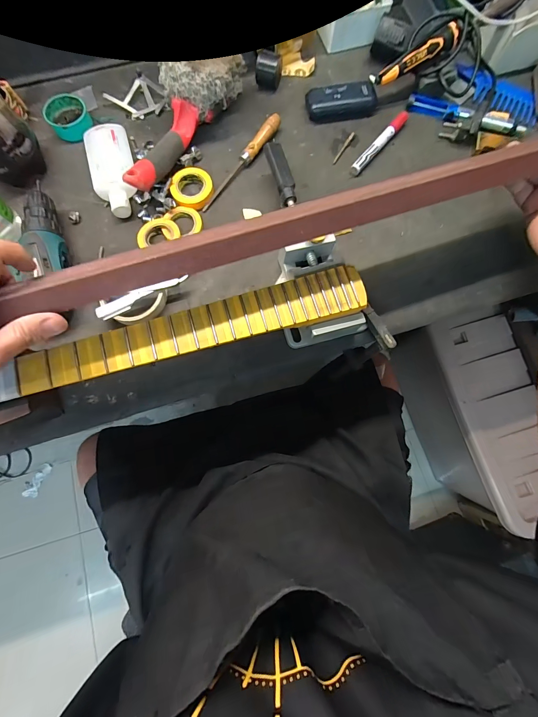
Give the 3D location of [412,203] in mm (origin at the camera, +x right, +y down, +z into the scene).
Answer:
(150, -162, 317)

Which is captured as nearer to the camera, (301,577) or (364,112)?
(301,577)

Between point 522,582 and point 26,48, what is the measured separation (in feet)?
2.788

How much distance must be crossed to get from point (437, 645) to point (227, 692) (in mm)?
126

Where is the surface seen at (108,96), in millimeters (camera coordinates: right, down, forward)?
(-256, -417, 481)

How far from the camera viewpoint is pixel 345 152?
471 mm

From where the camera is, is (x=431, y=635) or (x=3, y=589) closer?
(x=431, y=635)

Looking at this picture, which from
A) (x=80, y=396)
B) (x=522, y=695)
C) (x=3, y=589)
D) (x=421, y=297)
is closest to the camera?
(x=522, y=695)

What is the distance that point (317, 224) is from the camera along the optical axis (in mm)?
297

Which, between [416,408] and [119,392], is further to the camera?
[416,408]

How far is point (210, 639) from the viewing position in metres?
0.194

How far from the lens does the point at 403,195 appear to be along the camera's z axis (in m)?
0.299

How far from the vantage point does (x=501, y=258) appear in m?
0.421

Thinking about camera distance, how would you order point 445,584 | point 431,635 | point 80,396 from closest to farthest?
1. point 431,635
2. point 445,584
3. point 80,396

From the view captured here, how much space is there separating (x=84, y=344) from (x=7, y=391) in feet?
0.300

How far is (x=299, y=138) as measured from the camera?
484 mm

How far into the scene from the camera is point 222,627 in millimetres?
196

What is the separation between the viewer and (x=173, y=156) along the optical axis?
0.441 metres

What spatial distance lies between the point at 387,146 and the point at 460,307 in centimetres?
27.9

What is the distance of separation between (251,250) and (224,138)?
30.5cm

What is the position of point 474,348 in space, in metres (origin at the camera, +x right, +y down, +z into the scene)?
(0.553, -0.028, 0.814)

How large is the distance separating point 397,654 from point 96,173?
0.614 metres

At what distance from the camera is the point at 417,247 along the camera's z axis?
443 millimetres
